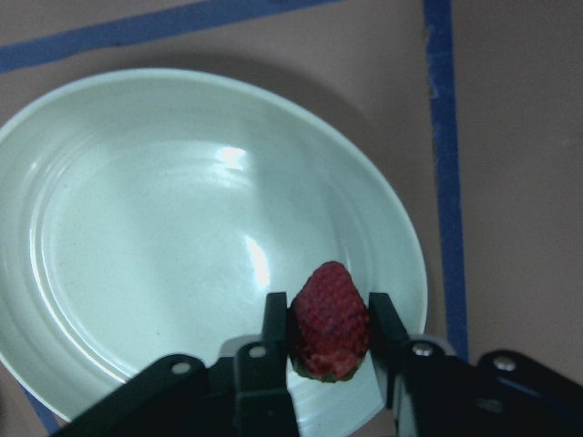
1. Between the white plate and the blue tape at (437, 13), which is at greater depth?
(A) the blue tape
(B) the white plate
B
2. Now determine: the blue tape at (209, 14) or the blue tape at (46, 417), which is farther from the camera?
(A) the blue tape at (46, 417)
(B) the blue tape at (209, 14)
A
